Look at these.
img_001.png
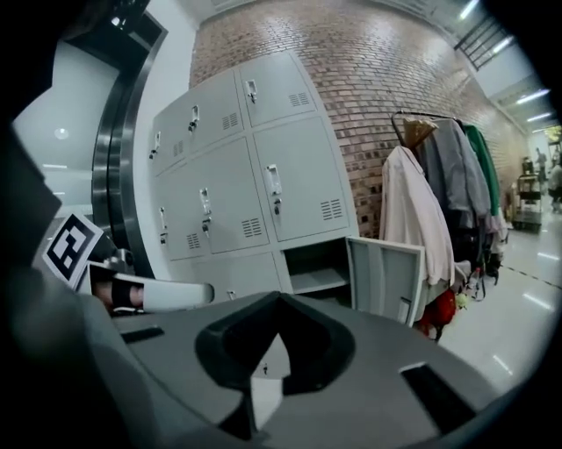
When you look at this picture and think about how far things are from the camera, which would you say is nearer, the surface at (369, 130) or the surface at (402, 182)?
the surface at (402, 182)
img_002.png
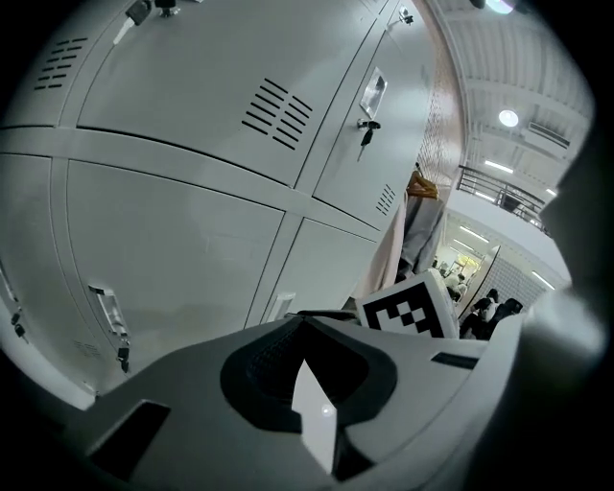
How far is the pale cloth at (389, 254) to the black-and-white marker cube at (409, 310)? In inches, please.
26.5 inches
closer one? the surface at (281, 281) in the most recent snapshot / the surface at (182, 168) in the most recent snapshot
the surface at (182, 168) in the most recent snapshot
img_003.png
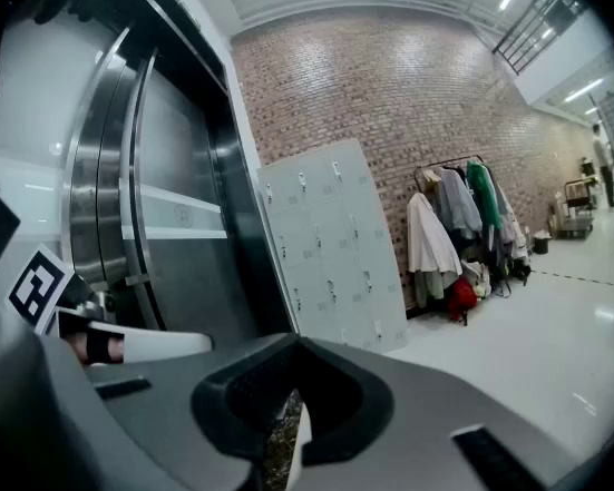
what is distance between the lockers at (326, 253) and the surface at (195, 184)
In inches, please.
40.1 inches
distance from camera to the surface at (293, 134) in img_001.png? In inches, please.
16.1 inches
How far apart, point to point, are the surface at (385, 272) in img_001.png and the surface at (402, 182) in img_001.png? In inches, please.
20.6 inches
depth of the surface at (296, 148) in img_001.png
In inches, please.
16.3 inches
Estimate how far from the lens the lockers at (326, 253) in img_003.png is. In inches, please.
49.8 inches
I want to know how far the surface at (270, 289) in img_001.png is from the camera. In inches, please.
19.0 inches
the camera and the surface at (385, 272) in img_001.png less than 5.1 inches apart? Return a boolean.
false
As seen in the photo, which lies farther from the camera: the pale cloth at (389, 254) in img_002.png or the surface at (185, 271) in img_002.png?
the pale cloth at (389, 254) in img_002.png
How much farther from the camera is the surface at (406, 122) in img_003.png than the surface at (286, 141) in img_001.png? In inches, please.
43.7 inches
